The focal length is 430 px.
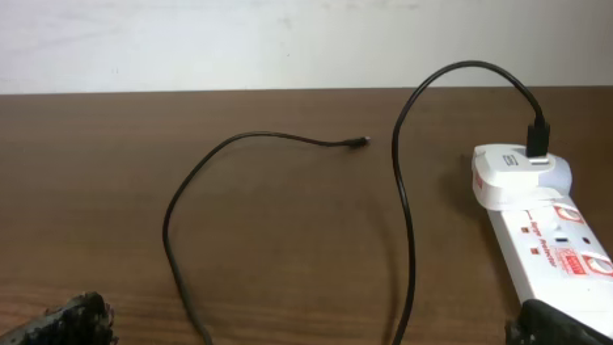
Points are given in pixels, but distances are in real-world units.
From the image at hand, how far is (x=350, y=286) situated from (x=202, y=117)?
0.344 m

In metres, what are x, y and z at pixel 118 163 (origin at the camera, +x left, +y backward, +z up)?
(0.214, -0.488, 0.011)

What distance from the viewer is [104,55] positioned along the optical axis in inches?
24.95

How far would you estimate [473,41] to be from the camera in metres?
0.567

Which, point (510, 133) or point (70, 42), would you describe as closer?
point (510, 133)

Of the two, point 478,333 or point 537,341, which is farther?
point 478,333

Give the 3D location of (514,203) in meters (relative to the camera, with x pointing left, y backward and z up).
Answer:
(-0.165, -0.334, -0.025)

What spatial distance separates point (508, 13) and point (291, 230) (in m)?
0.415

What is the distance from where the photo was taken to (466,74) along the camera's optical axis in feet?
1.951

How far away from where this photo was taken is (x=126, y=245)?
0.373 meters

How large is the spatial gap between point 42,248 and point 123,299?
11.3 centimetres

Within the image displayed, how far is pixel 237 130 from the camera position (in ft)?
1.758

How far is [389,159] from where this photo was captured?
460mm

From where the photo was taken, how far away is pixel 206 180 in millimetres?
448

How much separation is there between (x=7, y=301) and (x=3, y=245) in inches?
2.92

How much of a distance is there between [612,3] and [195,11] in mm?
546

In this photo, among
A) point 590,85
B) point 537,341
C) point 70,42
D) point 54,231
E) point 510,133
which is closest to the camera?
point 537,341

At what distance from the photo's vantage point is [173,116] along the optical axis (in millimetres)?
580

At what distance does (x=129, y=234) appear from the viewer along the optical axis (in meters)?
0.386

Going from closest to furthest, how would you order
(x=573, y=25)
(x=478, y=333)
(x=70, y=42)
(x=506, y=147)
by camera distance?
(x=478, y=333) < (x=506, y=147) < (x=573, y=25) < (x=70, y=42)

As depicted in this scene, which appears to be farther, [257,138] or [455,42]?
[455,42]

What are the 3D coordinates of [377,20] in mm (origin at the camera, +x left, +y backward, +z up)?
(-96, -565, 205)

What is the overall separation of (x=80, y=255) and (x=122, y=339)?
0.108m
